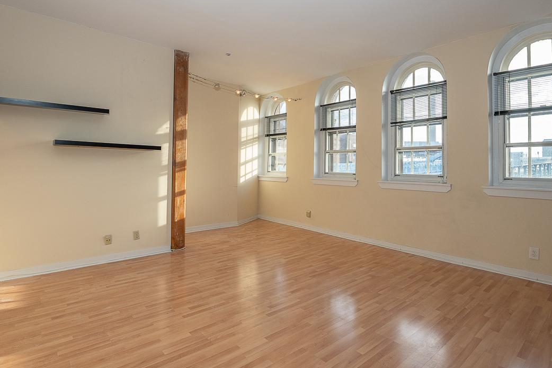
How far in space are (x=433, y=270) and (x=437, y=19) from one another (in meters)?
2.97

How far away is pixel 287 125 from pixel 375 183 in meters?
2.37

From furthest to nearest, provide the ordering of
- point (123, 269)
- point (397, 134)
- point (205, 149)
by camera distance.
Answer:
1. point (205, 149)
2. point (397, 134)
3. point (123, 269)

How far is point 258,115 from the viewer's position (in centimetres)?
708

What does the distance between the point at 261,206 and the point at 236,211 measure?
856mm

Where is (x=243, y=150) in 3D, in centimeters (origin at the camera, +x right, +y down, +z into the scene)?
(-72, -78, 679)

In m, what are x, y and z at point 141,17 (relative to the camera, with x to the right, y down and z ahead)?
(-1.55, -1.94, 3.45)

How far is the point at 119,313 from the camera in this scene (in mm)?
2717

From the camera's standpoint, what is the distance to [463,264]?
13.3 ft

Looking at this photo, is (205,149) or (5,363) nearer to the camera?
(5,363)

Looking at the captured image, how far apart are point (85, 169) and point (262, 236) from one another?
2.96m

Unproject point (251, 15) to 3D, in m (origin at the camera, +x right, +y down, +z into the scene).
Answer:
(-0.28, -1.91, 3.35)

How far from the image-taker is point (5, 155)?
3.33 meters

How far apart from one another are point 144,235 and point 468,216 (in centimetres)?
434

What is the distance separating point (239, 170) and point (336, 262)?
3.29 meters

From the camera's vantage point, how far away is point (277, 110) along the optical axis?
23.3ft

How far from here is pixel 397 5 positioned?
3112mm

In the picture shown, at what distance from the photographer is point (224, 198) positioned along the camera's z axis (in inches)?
251

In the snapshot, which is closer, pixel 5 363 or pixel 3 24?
pixel 5 363

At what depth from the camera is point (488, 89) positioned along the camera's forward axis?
12.4ft

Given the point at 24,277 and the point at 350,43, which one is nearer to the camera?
the point at 24,277

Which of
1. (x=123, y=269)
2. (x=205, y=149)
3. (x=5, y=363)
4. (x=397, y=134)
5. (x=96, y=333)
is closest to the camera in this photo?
(x=5, y=363)

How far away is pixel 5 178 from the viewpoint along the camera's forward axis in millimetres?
3348
